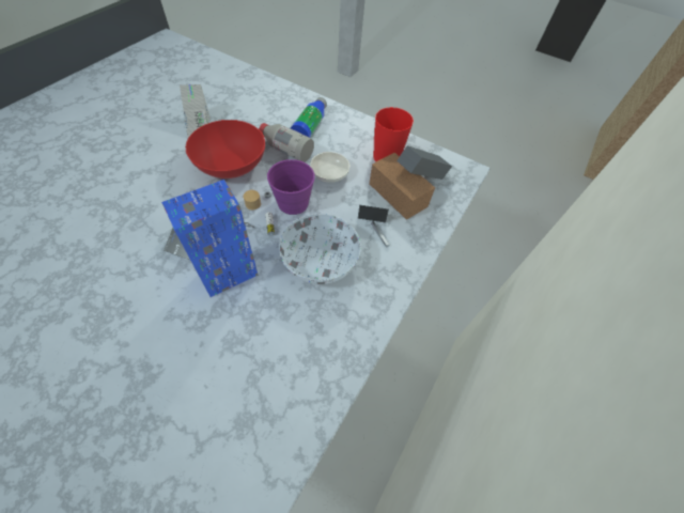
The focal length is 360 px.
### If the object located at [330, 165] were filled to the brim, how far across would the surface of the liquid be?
84 millimetres

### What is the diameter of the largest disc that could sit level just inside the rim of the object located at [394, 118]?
79 millimetres

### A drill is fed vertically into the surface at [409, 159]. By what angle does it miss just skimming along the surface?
34°

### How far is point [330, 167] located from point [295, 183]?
110 millimetres

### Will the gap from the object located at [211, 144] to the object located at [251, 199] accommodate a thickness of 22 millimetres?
yes

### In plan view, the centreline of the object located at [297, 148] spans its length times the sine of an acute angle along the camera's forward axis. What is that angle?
33°

